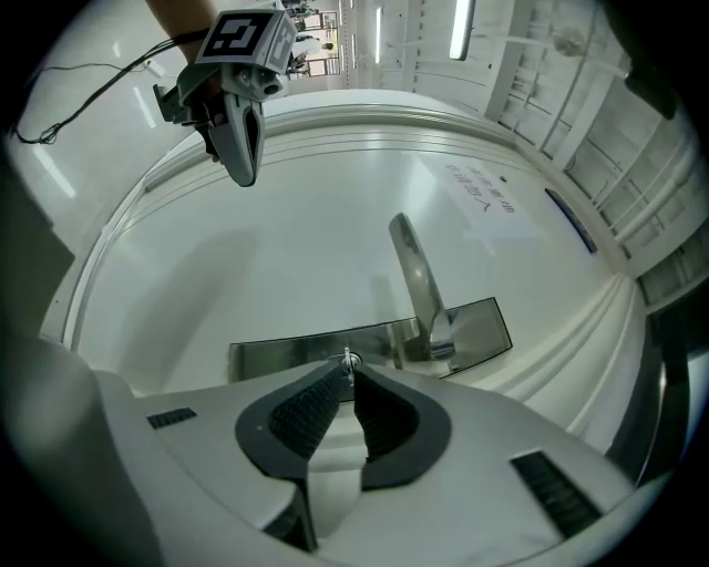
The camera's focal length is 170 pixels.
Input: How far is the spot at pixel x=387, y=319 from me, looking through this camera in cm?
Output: The camera depth at the spot at pixel x=387, y=319 is 17.9 centimeters.
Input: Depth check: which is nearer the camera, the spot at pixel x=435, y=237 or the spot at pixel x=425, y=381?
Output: Of the two, the spot at pixel x=435, y=237 and the spot at pixel x=425, y=381, the one nearest the camera is the spot at pixel x=425, y=381.
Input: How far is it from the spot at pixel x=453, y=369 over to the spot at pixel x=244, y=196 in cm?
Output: In the real scene, the spot at pixel x=453, y=369 and the spot at pixel x=244, y=196 are separated by 43.5 centimeters, point to point.
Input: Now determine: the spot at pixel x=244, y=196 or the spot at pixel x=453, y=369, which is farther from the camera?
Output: Between the spot at pixel x=244, y=196 and the spot at pixel x=453, y=369, the more distant from the lens is the spot at pixel x=244, y=196.
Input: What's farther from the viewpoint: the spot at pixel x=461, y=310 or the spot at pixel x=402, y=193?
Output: Of the spot at pixel x=461, y=310 and the spot at pixel x=402, y=193, the one with the larger depth is the spot at pixel x=402, y=193.
